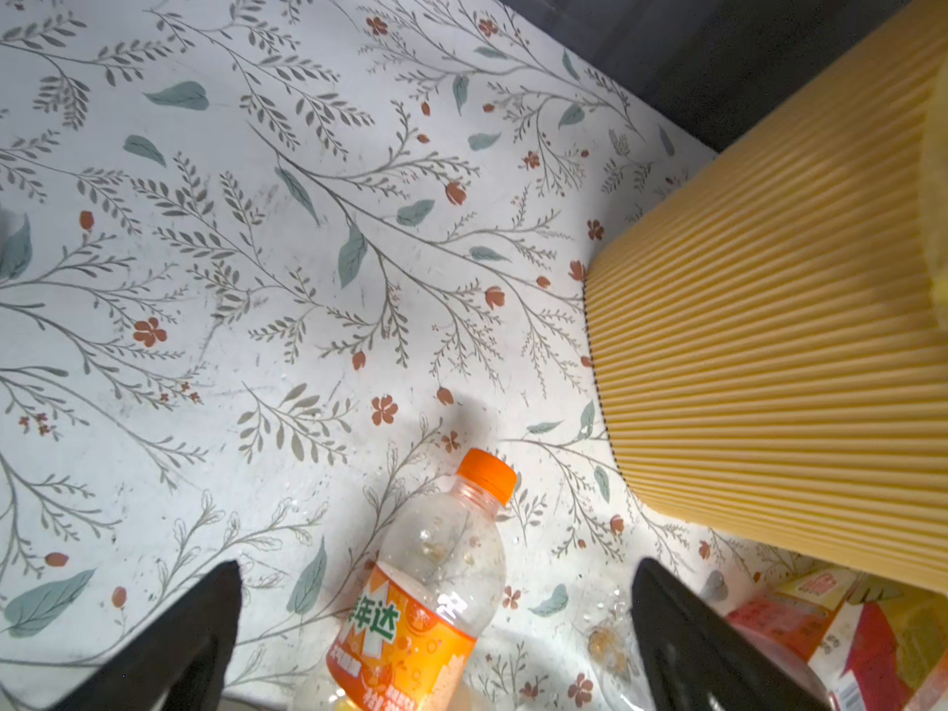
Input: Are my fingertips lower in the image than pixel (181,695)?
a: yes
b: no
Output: b
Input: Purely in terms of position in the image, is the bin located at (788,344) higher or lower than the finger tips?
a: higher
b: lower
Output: a
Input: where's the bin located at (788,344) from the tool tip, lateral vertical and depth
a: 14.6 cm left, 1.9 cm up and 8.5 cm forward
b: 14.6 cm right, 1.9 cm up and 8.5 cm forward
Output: b
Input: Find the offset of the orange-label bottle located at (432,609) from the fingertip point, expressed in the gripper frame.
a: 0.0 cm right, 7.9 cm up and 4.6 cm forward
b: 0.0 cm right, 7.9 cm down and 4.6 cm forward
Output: b
